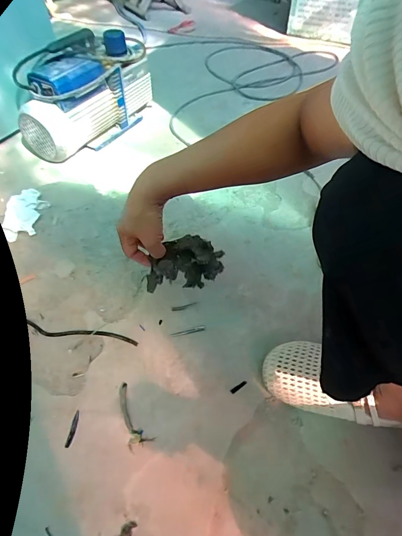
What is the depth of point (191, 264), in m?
0.479
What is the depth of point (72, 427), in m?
0.470
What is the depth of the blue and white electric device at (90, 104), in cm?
88.5
